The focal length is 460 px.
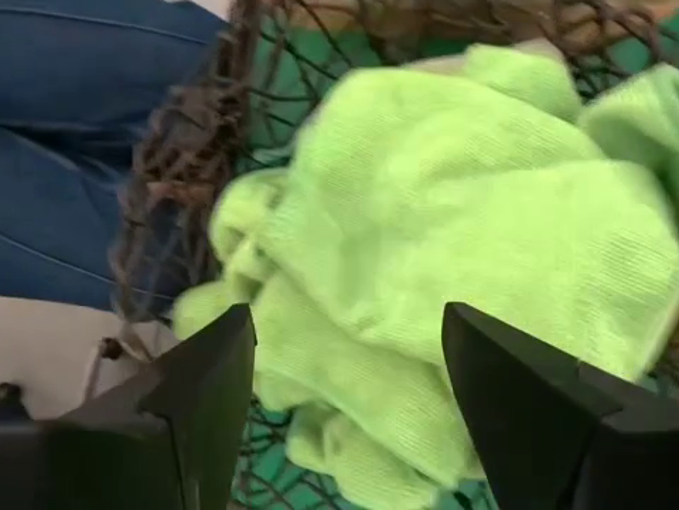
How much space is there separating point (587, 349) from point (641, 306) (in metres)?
0.022

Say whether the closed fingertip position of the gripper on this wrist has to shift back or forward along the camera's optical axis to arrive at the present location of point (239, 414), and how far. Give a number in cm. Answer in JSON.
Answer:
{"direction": "back", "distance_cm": 2.1}

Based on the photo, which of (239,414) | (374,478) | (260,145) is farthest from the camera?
(260,145)

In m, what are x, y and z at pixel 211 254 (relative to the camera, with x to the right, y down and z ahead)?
(-0.079, -0.001, 0.279)

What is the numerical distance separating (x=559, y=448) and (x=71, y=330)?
56.11 inches

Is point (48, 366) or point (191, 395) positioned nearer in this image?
point (191, 395)

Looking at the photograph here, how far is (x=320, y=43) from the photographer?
0.274m

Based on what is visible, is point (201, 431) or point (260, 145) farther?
point (260, 145)

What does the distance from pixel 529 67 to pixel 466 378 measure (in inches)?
6.70

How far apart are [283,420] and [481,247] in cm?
17.3

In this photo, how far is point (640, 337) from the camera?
0.163 m

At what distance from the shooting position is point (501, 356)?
0.269 feet

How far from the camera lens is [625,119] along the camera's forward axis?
182mm

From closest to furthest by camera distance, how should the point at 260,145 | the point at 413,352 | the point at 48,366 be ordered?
1. the point at 413,352
2. the point at 260,145
3. the point at 48,366

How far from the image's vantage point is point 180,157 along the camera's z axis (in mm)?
264

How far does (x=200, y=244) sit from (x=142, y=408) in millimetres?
229

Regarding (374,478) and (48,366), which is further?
(48,366)

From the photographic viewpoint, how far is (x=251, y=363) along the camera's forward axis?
0.097 m

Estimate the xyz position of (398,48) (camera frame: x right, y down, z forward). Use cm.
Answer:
(3.4, -12.2, 27.3)

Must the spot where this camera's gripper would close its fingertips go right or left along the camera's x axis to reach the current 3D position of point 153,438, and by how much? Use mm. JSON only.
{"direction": "left", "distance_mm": 24}

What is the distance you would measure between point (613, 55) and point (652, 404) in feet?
0.705

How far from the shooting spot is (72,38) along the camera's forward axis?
1.597ft

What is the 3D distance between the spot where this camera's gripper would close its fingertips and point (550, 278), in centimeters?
9.4

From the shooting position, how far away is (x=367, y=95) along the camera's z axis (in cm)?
21.2

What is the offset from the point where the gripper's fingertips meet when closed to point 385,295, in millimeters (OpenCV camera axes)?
(15, -3, 68)

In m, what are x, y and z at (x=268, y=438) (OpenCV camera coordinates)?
(-0.045, 0.114, 0.282)

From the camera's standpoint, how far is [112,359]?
1228mm
